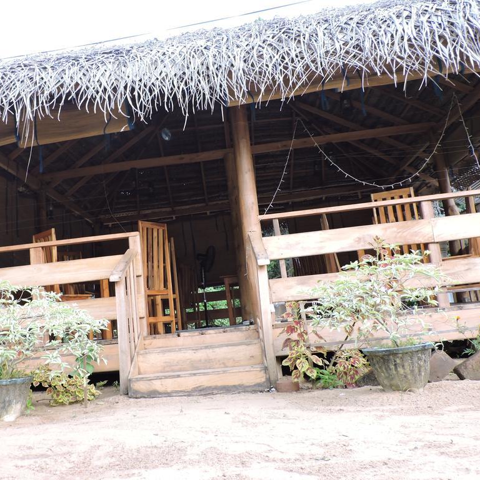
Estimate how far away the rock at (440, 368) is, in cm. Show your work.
Edges: (441, 350), (441, 381)
Actual span: about 19.9 cm
Span in pixels = 381 - 350 = 31 px
Focal length: about 520 px
Distance = focal length * actual span / span in pixels = 520 * 19.9 / 31 = 333.8 cm
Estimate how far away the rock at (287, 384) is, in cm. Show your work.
Edges: (275, 385), (300, 385)
Actual span: about 16.6 cm
Span in pixels = 300 - 275 = 25 px
Distance = focal length * actual span / span in pixels = 520 * 16.6 / 25 = 345.3 cm
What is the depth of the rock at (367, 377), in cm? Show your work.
Edges: (355, 383), (379, 383)
Actual span: about 15.8 cm
Span in pixels = 379 - 355 = 24 px
Distance = focal length * actual span / span in pixels = 520 * 15.8 / 24 = 342.3 cm
